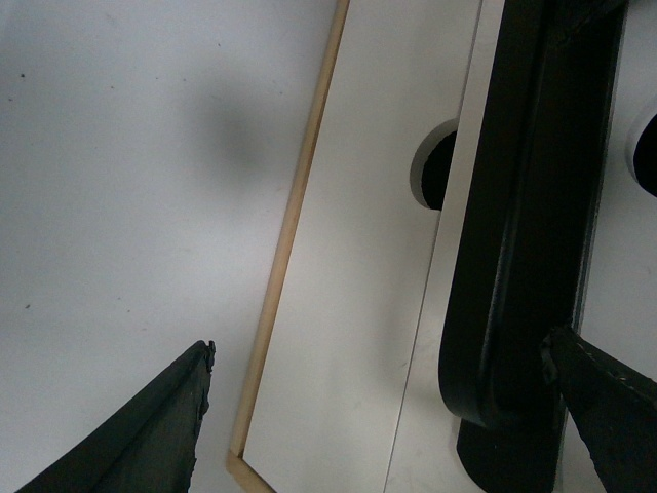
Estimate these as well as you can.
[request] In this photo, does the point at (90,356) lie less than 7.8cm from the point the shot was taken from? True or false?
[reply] false
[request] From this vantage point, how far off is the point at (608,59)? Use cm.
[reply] 12.1cm.
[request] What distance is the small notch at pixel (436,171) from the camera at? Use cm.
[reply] About 17.0cm.
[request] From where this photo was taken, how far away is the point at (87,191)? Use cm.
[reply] It's 19.1cm away.
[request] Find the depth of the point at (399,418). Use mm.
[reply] It's roughly 151mm from the lens.
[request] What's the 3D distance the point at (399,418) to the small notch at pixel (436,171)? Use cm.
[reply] 9.9cm
